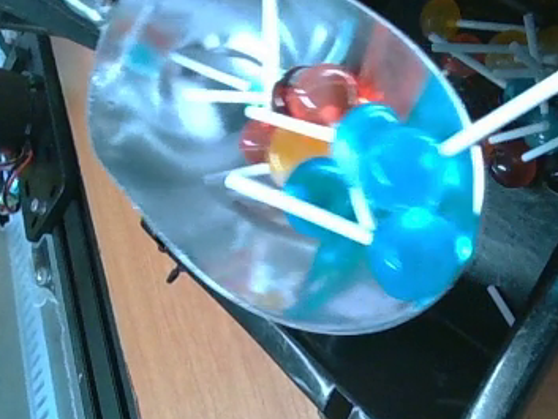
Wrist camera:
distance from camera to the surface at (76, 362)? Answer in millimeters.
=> 406 mm
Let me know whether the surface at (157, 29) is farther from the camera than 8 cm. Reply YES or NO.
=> YES
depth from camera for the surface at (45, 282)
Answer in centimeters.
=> 45.9 cm
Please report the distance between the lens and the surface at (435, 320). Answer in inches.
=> 7.6 in
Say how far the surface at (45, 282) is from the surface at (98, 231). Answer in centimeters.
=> 8.0 cm
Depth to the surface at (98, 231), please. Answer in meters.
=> 0.410 m
